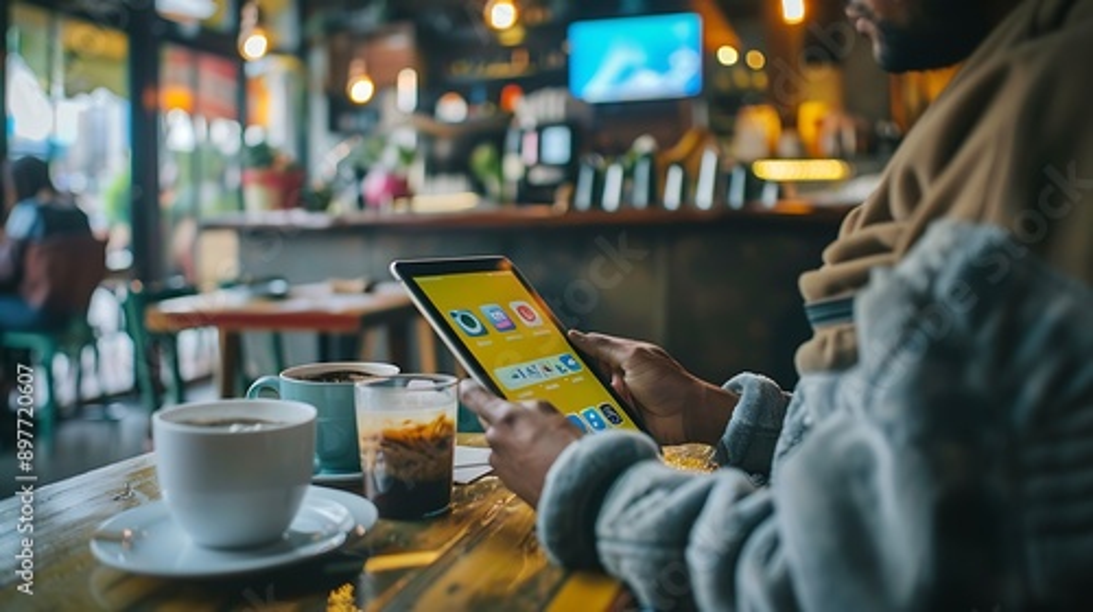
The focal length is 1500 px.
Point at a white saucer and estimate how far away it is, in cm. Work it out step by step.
Pixel: (210, 562)
Endpoints: (92, 554), (377, 519)
Size in the image = sqrt((377 - 92)^2 + (554 - 519)^2) = 287 px
Actual size ≈ 15.6 cm
Distance = focal length * actual size / size in the image = 1500 * 15.6 / 287 = 81.5 cm
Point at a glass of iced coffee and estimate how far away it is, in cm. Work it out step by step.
Pixel: (407, 442)
Endpoints: (405, 374), (409, 516)
Size in the image = sqrt((409 - 405)^2 + (516 - 374)^2) = 142 px
Actual size ≈ 8.5 cm
Distance = focal length * actual size / size in the image = 1500 * 8.5 / 142 = 89.8 cm
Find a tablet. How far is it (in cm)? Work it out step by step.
Pixel: (510, 337)
Endpoints: (396, 261), (639, 429)
Size in the image = sqrt((639 - 396)^2 + (429 - 261)^2) = 295 px
Actual size ≈ 19.7 cm
Distance = focal length * actual size / size in the image = 1500 * 19.7 / 295 = 100.2 cm
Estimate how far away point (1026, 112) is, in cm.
71.7
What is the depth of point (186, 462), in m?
0.77
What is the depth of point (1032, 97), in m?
0.72
